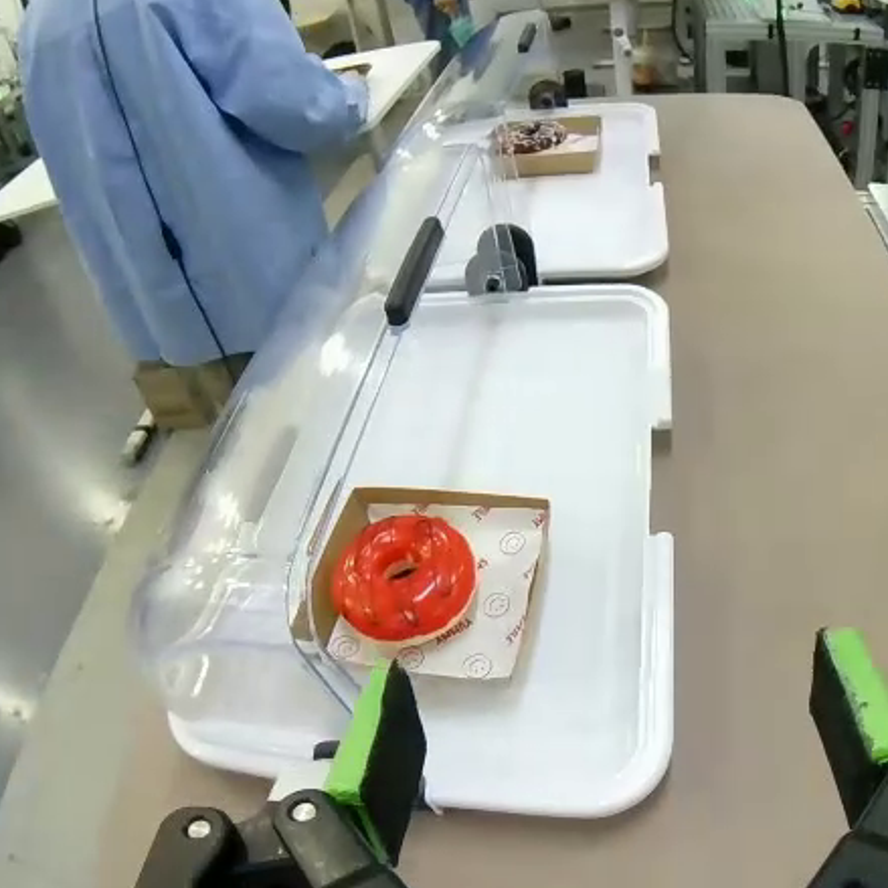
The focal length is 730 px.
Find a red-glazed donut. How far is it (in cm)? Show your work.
Location: (407, 573)
Edge pixels: (334, 580), (474, 580)
Apparent size = 474 - 334 = 140 px
Actual size ≈ 8.8 cm
Distance from the camera = focal length · actual size / apparent size = 730 · 8.8 / 140 = 45.9 cm
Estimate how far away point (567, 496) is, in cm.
51.1
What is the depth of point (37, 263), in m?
3.086
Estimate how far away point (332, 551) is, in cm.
46.8
